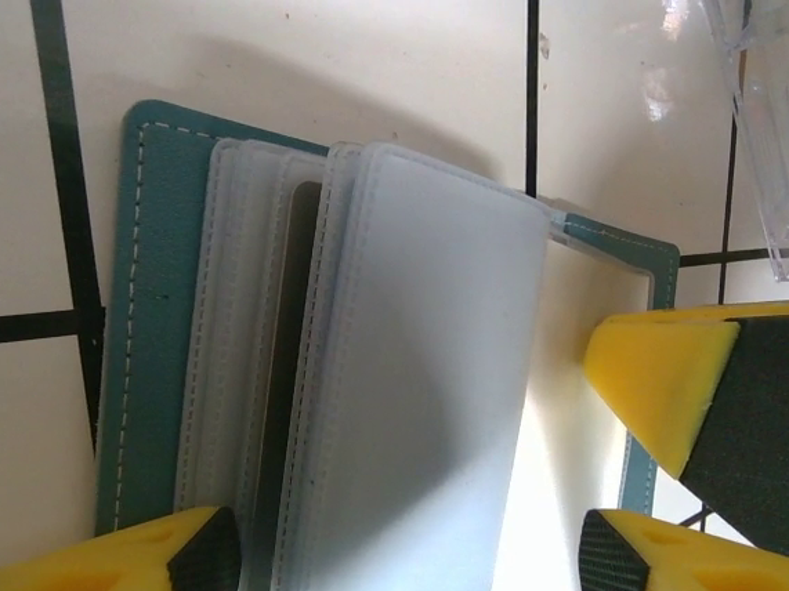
Loading items starting from the right side of the image, is the dark strip near (x=279, y=398) loaded before or after the frosted sleeves near (x=419, y=401)?
[A] before
[B] after
[B] after
Reading across the image the way English is read, which one comes later, the dark strip near (x=279, y=398) or the frosted sleeves near (x=419, y=401)?
[A] the dark strip
[B] the frosted sleeves
[B] the frosted sleeves
